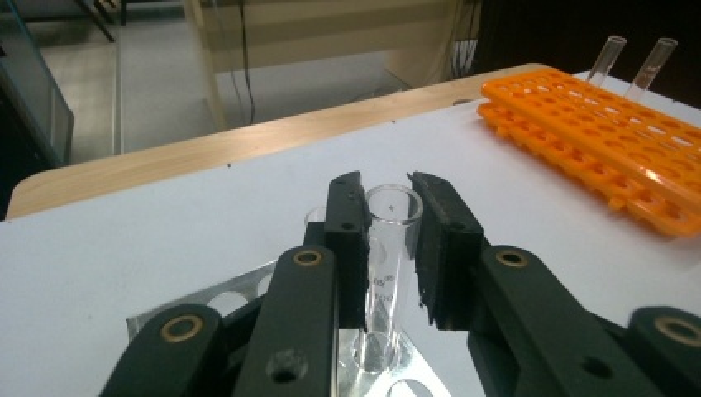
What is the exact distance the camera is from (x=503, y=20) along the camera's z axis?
1.322 meters

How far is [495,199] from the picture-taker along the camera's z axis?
0.332m

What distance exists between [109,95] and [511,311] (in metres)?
2.465

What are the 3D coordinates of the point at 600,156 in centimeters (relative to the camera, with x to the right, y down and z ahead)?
(22.1, -3.7, 31.4)

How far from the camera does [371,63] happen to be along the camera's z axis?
7.828 feet

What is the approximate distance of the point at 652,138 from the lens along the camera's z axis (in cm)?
32.9

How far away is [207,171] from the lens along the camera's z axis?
0.352m

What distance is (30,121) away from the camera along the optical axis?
1105 millimetres

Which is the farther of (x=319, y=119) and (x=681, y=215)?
(x=319, y=119)

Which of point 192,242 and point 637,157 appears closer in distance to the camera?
point 192,242

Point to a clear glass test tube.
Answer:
(389, 267)

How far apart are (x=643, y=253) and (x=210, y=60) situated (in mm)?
1464

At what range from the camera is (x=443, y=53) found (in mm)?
1798

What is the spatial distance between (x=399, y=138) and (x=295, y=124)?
0.140 m

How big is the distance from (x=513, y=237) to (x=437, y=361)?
0.133m

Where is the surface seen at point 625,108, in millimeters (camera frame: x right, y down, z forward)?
(291, -96, 376)

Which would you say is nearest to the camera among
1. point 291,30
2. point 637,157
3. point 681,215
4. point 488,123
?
point 681,215

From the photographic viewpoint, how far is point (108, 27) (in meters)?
2.896
